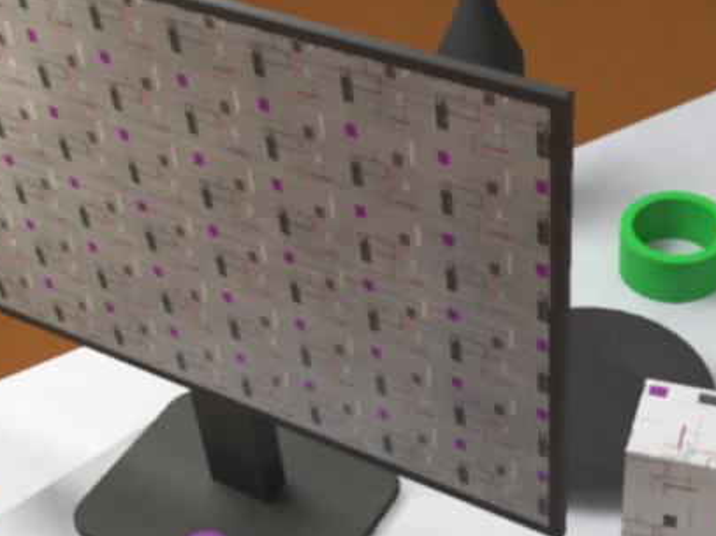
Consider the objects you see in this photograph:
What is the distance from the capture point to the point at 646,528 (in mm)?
972

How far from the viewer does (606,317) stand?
1.229m

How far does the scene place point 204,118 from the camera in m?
0.851

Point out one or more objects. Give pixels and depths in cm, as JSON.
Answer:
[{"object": "box", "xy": [701, 503], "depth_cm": 93.7}, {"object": "monitor", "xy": [224, 232], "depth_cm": 91.2}]

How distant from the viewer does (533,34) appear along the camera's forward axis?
293.4 centimetres

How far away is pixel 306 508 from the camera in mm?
1115

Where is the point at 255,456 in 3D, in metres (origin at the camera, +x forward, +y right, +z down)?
(1.085, -0.077, 0.141)

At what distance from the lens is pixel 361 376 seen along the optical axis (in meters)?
0.930

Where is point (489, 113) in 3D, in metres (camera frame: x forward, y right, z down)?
(0.728, 0.066, -0.077)

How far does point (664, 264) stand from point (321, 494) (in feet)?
1.173

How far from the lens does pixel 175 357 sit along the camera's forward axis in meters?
1.039

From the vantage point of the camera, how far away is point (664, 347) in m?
1.201
